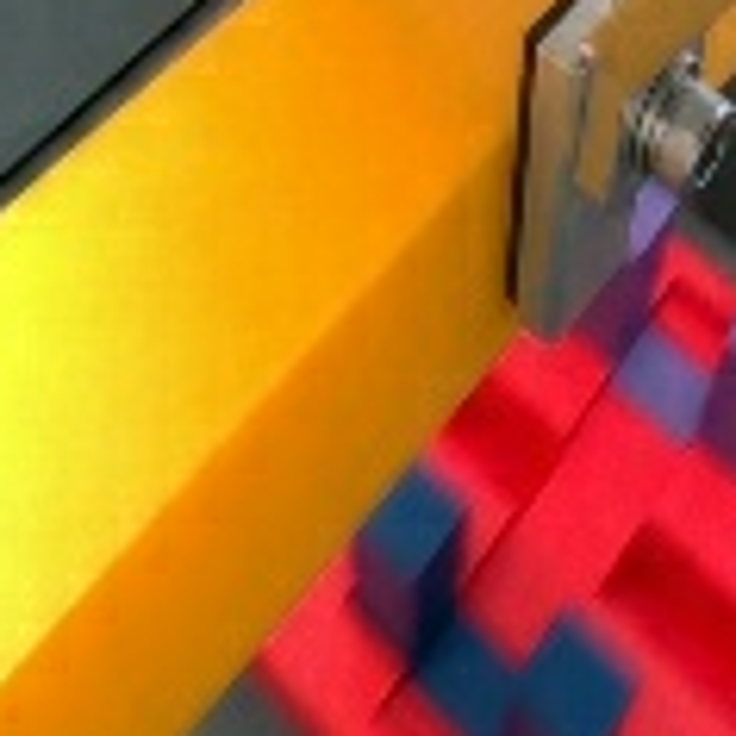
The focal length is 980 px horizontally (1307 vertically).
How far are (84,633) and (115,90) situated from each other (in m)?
0.50

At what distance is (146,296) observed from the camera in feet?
0.37

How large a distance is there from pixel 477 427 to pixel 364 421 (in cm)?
31.8

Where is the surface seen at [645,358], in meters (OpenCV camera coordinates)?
(0.123, -0.003, 0.427)

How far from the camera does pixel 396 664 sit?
36.2cm

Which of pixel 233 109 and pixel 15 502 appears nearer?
pixel 15 502

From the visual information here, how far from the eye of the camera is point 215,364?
4.30 inches

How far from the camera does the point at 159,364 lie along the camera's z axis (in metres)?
0.11

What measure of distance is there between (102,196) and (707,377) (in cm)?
35.4

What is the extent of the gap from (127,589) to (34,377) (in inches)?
0.83

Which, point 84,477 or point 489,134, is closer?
point 84,477

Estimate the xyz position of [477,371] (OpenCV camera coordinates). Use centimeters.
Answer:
(1.7, 0.0, 15.0)

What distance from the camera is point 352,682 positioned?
36.0cm

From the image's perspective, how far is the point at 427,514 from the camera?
1.071 ft

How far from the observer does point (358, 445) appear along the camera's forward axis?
0.426 feet

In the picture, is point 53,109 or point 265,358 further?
point 53,109

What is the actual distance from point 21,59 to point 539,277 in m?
0.47

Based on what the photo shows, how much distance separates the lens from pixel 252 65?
131 millimetres

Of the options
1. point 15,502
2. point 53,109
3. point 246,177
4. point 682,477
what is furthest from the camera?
point 53,109

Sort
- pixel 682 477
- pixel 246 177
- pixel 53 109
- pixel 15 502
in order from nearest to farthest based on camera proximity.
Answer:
pixel 15 502, pixel 246 177, pixel 682 477, pixel 53 109

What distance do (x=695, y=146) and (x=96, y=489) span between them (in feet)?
0.24

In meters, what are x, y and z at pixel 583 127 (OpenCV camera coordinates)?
(0.027, -0.022, 0.119)

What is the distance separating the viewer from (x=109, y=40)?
56.4 cm
